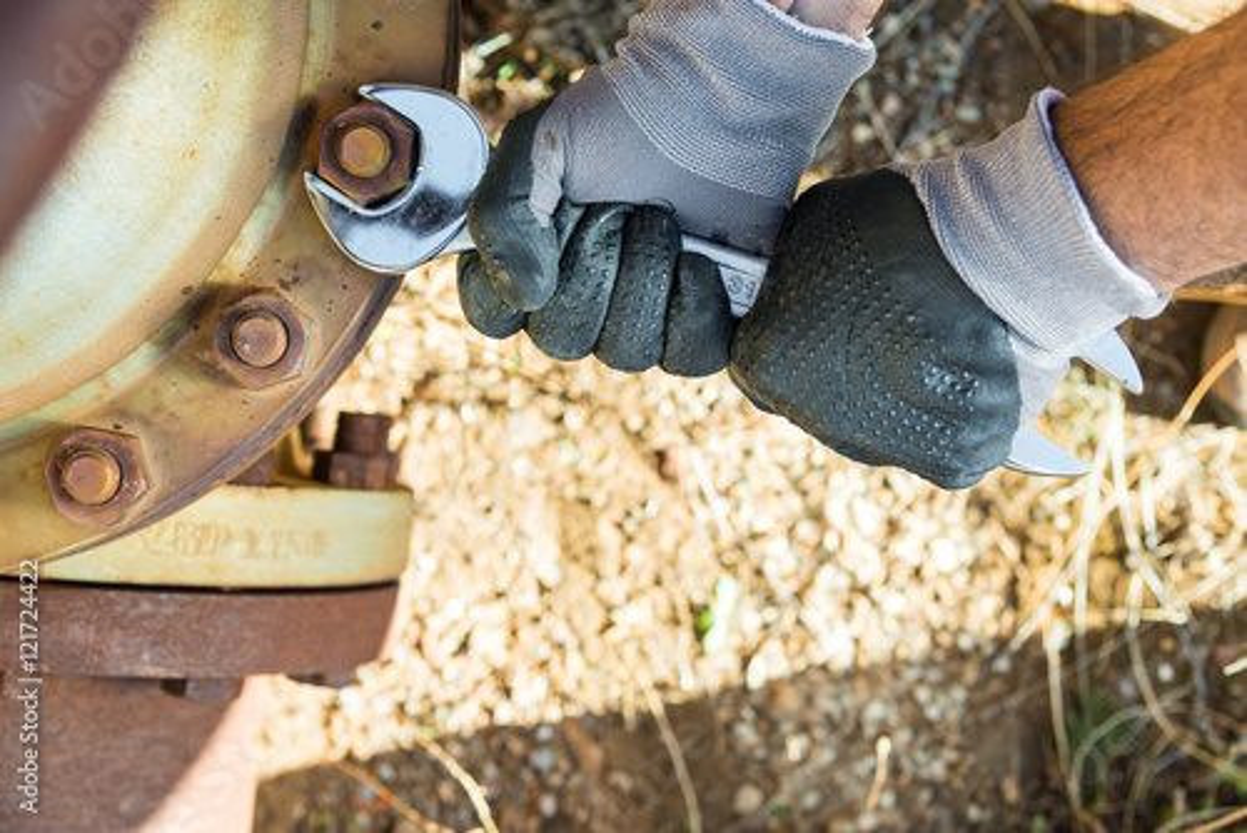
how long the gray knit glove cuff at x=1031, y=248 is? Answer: 8.3 cm
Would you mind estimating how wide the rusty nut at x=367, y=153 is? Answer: 3.6 cm
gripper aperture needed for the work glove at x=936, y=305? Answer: 12.0 cm
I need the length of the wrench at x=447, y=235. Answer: 32.0 cm
